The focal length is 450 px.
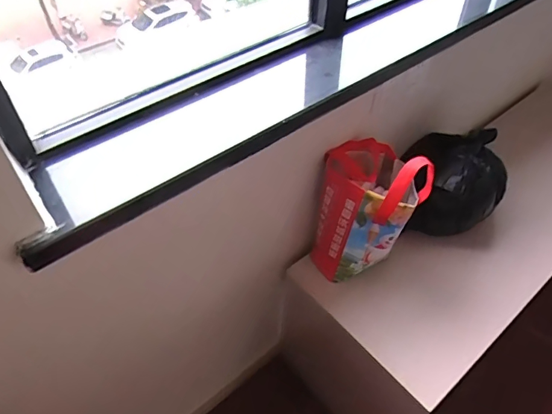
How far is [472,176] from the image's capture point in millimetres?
937

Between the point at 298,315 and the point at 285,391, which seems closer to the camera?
the point at 298,315

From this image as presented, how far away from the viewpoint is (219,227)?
1035mm

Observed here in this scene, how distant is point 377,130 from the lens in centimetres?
107.8

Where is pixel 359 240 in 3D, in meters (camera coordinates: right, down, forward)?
(0.162, 0.065, 0.873)

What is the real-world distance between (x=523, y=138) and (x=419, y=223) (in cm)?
50.5

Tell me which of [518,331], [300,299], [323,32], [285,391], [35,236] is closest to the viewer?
[35,236]

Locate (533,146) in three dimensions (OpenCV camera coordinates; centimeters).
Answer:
(74.6, -17.5, 130.4)

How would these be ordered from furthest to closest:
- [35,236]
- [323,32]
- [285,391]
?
1. [285,391]
2. [323,32]
3. [35,236]

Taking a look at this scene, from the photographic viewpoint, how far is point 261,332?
117.6cm

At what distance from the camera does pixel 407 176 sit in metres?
0.737

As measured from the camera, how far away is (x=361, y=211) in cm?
81.4

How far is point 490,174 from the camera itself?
0.967 meters

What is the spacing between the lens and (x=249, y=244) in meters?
1.052

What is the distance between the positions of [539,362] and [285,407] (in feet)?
2.478

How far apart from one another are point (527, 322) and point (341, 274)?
820mm

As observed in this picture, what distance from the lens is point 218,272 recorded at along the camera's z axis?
1.107 m

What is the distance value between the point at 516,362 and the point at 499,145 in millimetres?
640

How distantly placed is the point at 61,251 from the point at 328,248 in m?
0.541

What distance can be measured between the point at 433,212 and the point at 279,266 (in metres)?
0.371

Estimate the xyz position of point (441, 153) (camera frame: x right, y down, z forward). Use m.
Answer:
(0.353, -0.115, 0.961)

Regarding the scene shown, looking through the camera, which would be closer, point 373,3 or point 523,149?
point 373,3

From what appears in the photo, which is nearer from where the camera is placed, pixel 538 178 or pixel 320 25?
pixel 320 25
